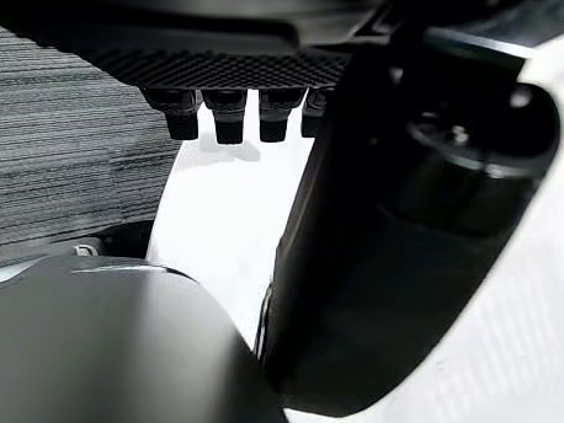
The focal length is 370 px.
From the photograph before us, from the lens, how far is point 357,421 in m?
0.307

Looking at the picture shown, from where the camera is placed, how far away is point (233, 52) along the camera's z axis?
0.203 feet

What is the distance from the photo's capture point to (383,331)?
64 millimetres

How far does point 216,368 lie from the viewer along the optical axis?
3.01 inches

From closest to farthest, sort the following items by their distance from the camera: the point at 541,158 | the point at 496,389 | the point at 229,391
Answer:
the point at 541,158 → the point at 229,391 → the point at 496,389

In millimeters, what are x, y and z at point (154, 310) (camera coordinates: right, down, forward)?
(-32, 25, 92)

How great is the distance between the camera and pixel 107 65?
6.5cm

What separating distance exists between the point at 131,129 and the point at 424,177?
77.1 centimetres

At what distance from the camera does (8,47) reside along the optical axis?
0.666 metres

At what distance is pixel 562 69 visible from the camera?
0.423 metres

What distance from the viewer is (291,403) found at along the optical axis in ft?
0.279

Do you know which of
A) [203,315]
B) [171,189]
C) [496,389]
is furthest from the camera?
[496,389]

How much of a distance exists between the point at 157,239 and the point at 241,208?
65 millimetres

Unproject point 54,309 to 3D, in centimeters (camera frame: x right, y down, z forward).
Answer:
(-5.5, 2.4, 8.8)

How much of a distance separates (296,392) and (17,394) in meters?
0.052

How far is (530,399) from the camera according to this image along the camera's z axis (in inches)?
14.60

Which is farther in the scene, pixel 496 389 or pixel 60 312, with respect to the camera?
pixel 496 389

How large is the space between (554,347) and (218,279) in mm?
339

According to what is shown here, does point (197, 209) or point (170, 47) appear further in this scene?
point (197, 209)

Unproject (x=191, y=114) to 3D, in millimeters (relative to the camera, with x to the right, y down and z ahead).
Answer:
(-33, -36, 134)

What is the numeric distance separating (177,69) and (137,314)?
0.058 meters

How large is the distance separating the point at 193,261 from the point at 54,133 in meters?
0.596
